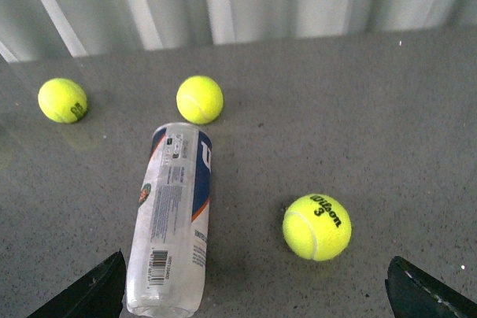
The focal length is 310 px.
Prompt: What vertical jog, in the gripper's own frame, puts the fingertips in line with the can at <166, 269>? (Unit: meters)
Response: Down: 0.123 m

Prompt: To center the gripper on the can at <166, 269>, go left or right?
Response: Left

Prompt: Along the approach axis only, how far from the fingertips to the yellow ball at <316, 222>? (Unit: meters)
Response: 0.160 m

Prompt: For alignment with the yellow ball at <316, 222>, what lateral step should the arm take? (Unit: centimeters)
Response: Right: 7.5 cm

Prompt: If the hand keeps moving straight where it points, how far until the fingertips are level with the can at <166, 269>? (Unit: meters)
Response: 0.124 m

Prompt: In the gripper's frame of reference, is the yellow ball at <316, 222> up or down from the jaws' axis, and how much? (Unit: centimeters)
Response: Down: 9.8 cm

